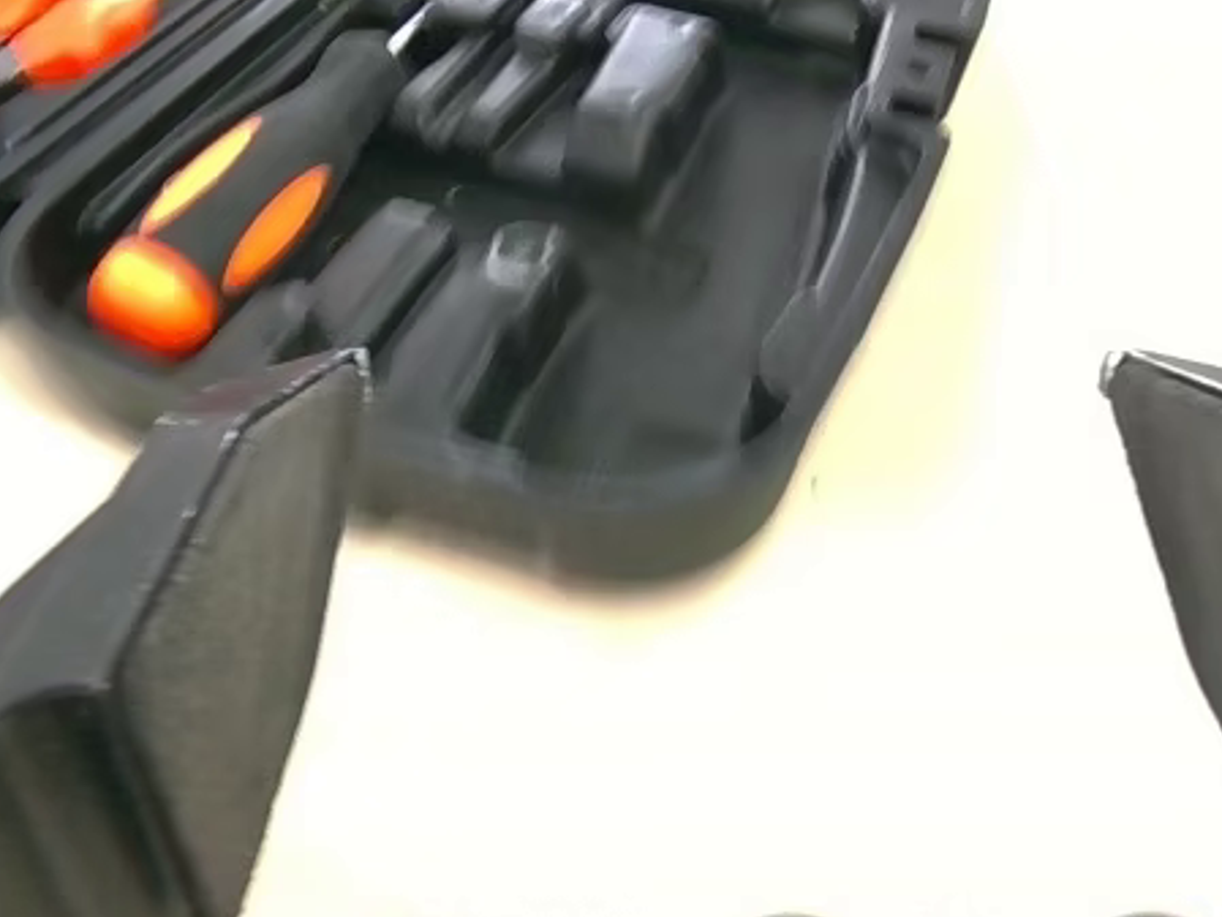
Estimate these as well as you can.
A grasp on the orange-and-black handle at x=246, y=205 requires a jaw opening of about 1 inch.
